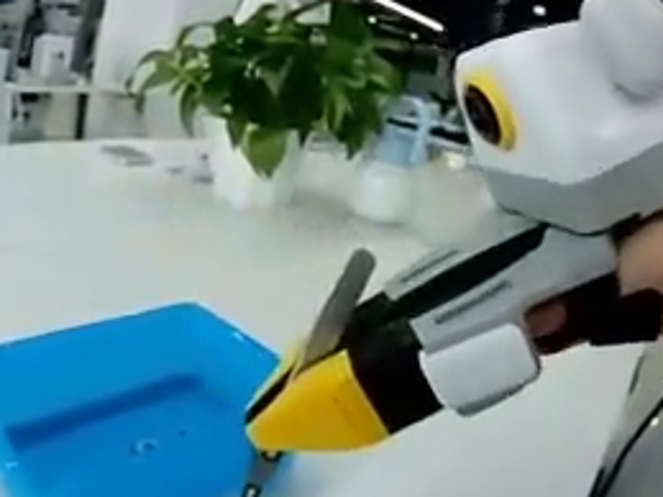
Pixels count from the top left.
1. Compute the depth of the tweezers at 323,324 in camera coordinates. [centimeters] Answer in JSON.
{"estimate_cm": 18.9}
2. From this vantage point, how far off is the blue container at 126,416 (centimeters)? Answer in JSON.
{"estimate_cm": 30.2}
3. What's the distance to the spot at 587,352 from the camera position (centimeters)? Answer in JSON.
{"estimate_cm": 53.7}
